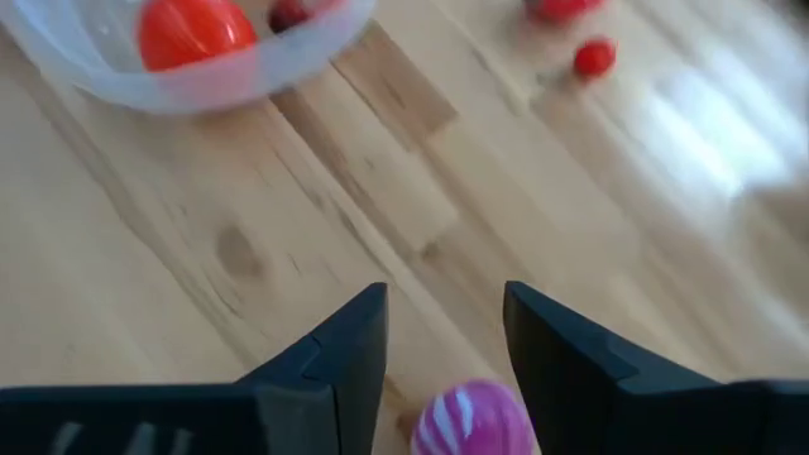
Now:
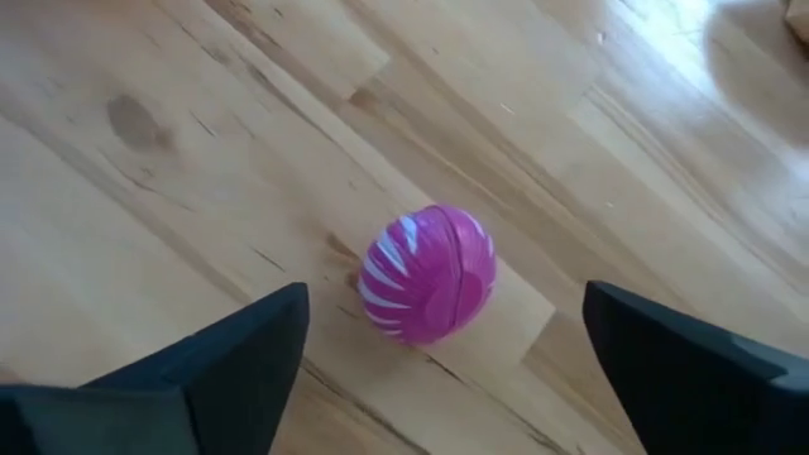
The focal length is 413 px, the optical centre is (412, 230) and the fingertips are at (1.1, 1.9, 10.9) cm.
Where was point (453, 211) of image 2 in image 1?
[500, 392]
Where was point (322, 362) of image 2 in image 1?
out of view
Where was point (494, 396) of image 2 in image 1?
out of view
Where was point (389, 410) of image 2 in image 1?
out of view
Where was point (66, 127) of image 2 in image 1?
[182, 248]
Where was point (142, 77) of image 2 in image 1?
[250, 212]
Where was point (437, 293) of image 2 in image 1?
out of view
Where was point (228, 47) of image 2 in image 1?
[325, 192]
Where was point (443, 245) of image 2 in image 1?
[491, 429]
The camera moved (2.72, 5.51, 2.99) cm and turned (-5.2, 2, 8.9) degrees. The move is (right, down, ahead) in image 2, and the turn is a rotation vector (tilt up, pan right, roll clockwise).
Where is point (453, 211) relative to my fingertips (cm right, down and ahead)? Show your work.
In image 1: (500, 392)
Lens distortion: small
Without the rotation = (500, 392) rotated by (5.2, -2, -8.9) degrees = (503, 336)
Disparity in y = 336 - 211 = 125 px
Pixels from centre = 336 - 230 = 106 px
Depth = (focal length · move down - pixels from centre · move ahead) / disparity = (413 · 5.51 - 106 · 2.99) / 125 = (2275.63 - 316.94) / 125 = 1958.69 / 125 = 15.7 cm
Right of the camera = (x - centre x) · depth / focal length = (453 - 412) · 15.7 / 413 = 1.6 cm
Down from the camera = (y - centre y) · depth / focal length = (211 - 230) · 15.7 / 413 = -0.7 cm
Offset = (right, down, depth) - fingertips = (1.6, -0.7, 15.7) - (1.1, 1.9, 10.9) = (0.5, -2.6, 4.8) cm
Between the fingers? no
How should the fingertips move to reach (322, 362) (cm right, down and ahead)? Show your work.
In image 1: out of view, so can't triangulate
Estimated depth ≈ 17.6 cm
Right of the camera = (x - centre x) · depth / focal length = (322 - 412) · 17.6 / 413 = -3.8 cm
Down from the camera = (y - centre y) · depth / focal length = (362 - 230) · 17.6 / 413 = 5.6 cm
Offset = (right, down, depth) - fingertips = (-3.8, 5.6, 17.6) - (1.1, 1.9, 10.9) = (-4.9, 3.7, 6.7) cm
Between the fingers? no
